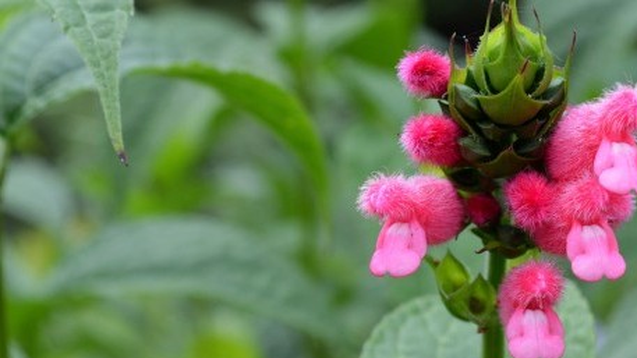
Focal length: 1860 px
- For this photo, is the green leaf at [194, 270] or the pink flower at [607, 139] closer to the camera?
- the pink flower
- I'd like to know the distance between the pink flower at [607, 139] and the hairy flower tube at [409, 219].
- 4.1 cm
